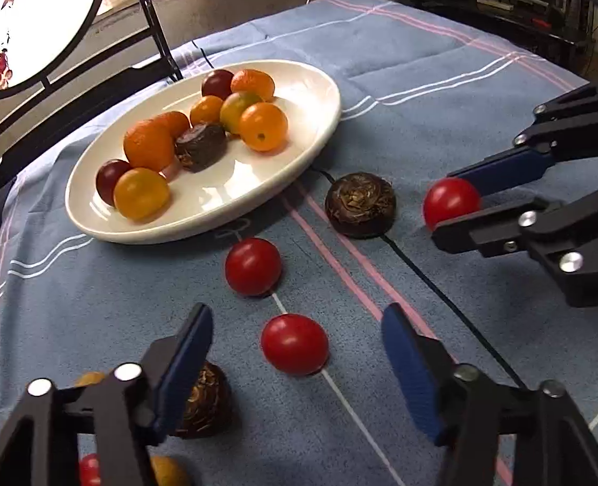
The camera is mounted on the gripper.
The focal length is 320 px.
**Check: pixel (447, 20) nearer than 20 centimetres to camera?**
No

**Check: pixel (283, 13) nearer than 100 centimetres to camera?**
Yes

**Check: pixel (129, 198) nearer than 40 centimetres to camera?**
Yes

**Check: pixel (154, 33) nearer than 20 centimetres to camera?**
No

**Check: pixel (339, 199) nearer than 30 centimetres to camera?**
Yes

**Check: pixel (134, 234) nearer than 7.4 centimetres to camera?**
No

